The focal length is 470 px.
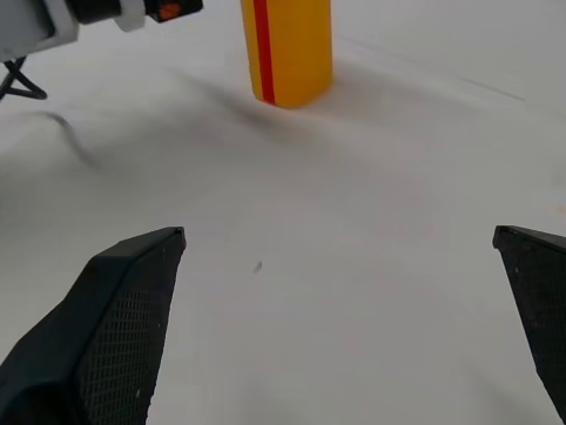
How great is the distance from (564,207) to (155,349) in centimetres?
22.1

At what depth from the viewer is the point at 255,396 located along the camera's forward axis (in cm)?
16.8

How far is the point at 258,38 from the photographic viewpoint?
309mm

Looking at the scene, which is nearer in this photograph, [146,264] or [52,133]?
[146,264]

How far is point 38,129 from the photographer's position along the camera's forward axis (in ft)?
1.13

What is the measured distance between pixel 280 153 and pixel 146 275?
0.715ft

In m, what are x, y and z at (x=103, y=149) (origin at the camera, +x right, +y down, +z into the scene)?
(-0.121, -0.042, 0.315)

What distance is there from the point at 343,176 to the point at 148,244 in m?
0.19

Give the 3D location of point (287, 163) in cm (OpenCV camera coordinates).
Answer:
(0.2, -2.9, 28.1)

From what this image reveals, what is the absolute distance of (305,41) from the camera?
1.025 feet

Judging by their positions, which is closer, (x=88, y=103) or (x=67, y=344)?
(x=67, y=344)

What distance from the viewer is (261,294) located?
205mm

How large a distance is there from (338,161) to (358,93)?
90 mm

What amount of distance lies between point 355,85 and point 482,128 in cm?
10.5

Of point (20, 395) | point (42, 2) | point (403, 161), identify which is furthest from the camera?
point (403, 161)

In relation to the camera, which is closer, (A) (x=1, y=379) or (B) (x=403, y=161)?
(A) (x=1, y=379)

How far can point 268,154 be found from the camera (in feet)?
0.96

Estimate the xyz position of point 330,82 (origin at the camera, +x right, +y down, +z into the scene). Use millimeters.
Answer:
(36, -99, 353)

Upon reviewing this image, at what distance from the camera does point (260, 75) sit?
1.074 feet

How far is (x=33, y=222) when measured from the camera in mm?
262

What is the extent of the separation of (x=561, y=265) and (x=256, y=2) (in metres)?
0.27

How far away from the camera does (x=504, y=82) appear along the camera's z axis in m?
0.34

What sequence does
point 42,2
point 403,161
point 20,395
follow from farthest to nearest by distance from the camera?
point 403,161 > point 42,2 > point 20,395
